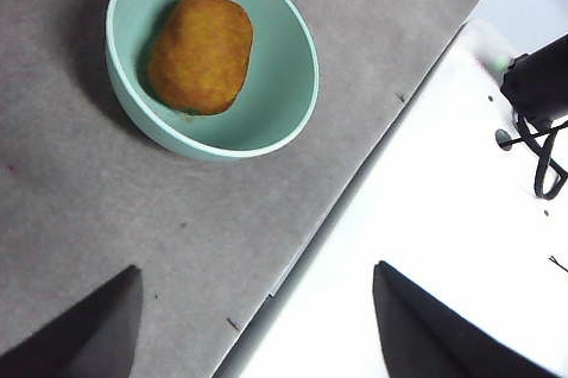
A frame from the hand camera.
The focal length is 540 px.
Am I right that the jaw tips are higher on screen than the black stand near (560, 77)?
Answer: no
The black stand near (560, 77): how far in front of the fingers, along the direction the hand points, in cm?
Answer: 30.4 cm
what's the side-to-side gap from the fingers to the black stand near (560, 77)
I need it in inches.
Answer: right 9.0 in
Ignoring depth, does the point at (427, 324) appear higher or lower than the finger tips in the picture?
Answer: lower
